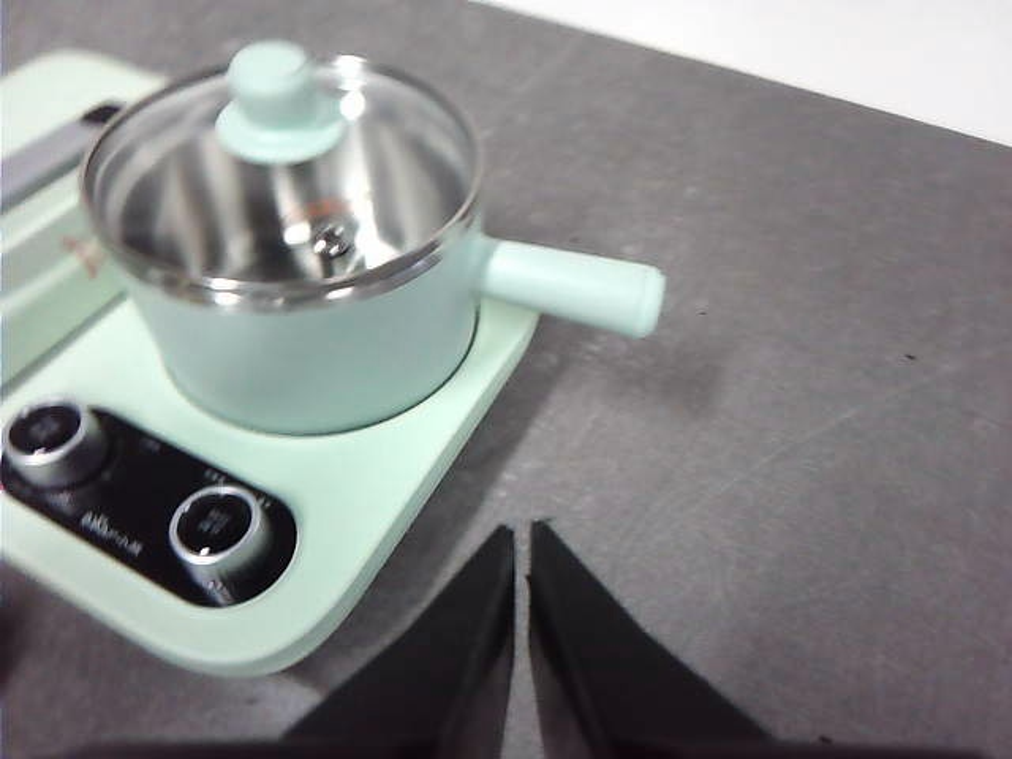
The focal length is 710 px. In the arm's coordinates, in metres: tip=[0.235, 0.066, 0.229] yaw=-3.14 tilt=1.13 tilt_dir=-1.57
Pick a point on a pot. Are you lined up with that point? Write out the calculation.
Pot: pixel (336, 198)
Where the gripper would land, going straight down: below the picture
Offset right in the picture ≈ -0.079 m
Offset up in the picture ≈ 0.200 m
Picture right, in the arm's axes = (cos(yaw), sin(yaw)) = (cos(-3.14), sin(-3.14)) = (-1.000, -0.002)
Picture up, in the arm's axes = (-sin(yaw), cos(yaw)) = (0.002, -1.000)
Move = offset right × picture right + offset up × picture up = -0.079 × (-1.000, -0.002) + 0.200 × (0.002, -1.000) = (0.079, -0.200) m
New position = tip + move = (0.235, 0.066) + (0.079, -0.200) = (0.314, -0.134) m
Distance to move = √(0.079² + (-0.200)²) = 0.215 m
Lined up (within 0.02 m)? 0.215 ≥ 0.02, so no
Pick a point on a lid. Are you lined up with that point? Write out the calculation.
Lid: pixel (247, 165)
Where the gripper would land, going straight down: below the picture
Offset right in the picture ≈ -0.113 m
Offset up in the picture ≈ 0.200 m
Picture right, in the arm's axes = (cos(yaw), sin(yaw)) = (cos(-3.14), sin(-3.14)) = (-1.000, -0.002)
Picture up, in the arm's axes = (-sin(yaw), cos(yaw)) = (0.002, -1.000)
Move = offset right × picture right + offset up × picture up = -0.113 × (-1.000, -0.002) + 0.200 × (0.002, -1.000) = (0.113, -0.200) m
New position = tip + move = (0.235, 0.066) + (0.113, -0.200) = (0.348, -0.134) m
Distance to move = √(0.113² + (-0.200)²) = 0.230 m
Lined up (within 0.02 m)? 0.230 ≥ 0.02, so no
